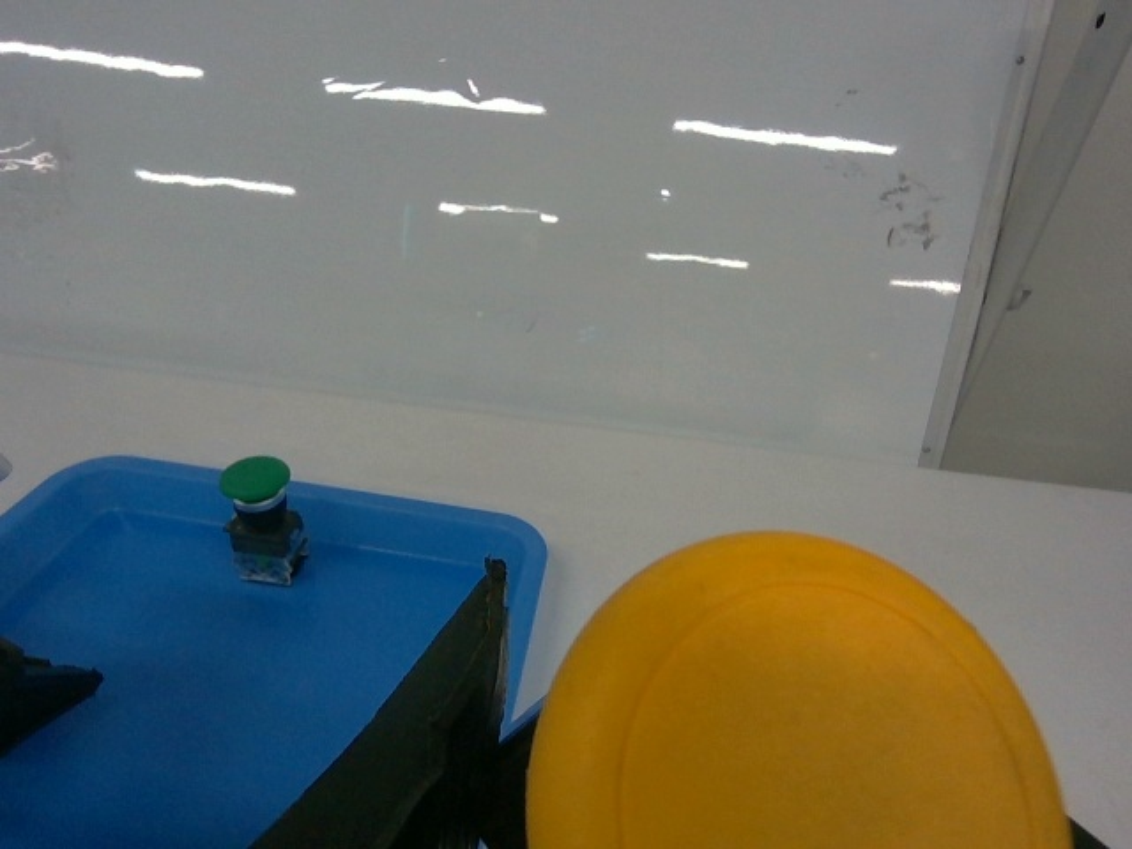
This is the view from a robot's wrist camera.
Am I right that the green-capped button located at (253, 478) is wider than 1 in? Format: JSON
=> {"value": true}
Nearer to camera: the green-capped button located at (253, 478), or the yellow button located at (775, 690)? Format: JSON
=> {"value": "yellow button"}
